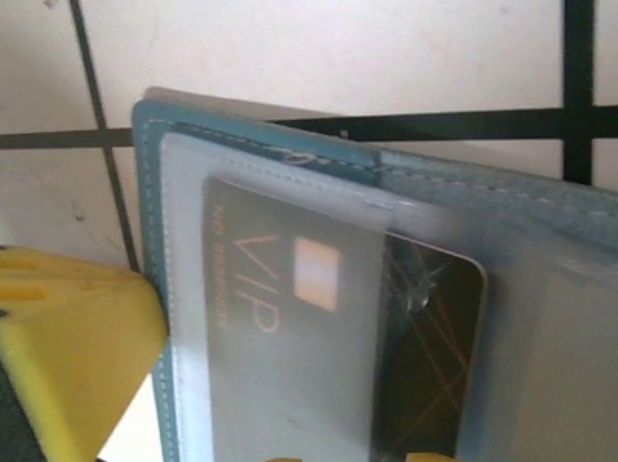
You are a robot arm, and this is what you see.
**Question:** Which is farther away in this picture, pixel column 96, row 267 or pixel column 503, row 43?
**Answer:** pixel column 96, row 267

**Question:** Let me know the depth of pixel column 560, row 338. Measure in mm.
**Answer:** 75

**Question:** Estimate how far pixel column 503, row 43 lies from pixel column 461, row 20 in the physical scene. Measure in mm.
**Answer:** 7

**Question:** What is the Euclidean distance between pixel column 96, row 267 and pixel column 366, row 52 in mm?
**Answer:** 79

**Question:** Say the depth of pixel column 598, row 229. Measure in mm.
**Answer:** 71

